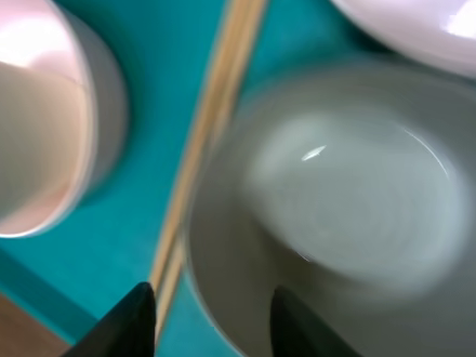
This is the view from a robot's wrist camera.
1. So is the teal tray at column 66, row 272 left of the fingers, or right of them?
left
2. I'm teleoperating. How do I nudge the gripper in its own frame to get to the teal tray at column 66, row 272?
left: 9.1 cm; down: 7.5 cm; forward: 10.1 cm
